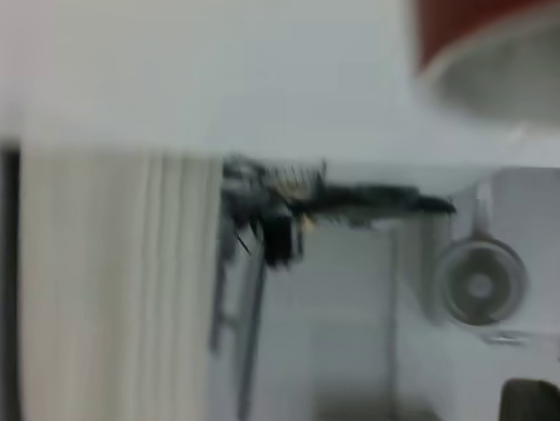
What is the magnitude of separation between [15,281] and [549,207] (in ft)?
2.16

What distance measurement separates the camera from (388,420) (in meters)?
1.05

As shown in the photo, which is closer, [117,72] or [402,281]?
[117,72]

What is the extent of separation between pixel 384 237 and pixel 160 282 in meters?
0.55

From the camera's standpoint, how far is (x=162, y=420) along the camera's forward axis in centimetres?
55.7

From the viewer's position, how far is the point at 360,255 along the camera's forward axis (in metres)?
1.05

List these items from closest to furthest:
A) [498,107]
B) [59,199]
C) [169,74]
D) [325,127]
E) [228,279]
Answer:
[498,107] → [169,74] → [325,127] → [59,199] → [228,279]

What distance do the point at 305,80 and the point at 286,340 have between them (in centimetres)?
75.8

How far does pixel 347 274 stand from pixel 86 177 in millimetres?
587

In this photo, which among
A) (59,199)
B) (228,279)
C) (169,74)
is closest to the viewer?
(169,74)

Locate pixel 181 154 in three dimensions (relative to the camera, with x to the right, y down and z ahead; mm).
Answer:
(-67, -39, 528)

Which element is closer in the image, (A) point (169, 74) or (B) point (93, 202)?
(A) point (169, 74)

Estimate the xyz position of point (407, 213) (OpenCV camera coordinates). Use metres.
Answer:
(0.142, 0.004, 0.854)

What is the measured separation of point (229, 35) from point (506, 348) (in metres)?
0.85

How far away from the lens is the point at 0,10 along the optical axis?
27.2 centimetres

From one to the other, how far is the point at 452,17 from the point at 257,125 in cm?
33.5

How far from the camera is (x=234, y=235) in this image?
889mm

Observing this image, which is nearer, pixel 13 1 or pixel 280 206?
pixel 13 1

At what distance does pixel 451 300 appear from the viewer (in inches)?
34.29

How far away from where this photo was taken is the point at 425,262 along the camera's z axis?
3.424 ft

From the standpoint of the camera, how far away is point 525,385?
12.0cm

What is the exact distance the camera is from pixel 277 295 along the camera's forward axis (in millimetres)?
1047

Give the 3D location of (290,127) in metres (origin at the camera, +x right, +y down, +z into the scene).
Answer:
(0.006, -0.045, 0.421)
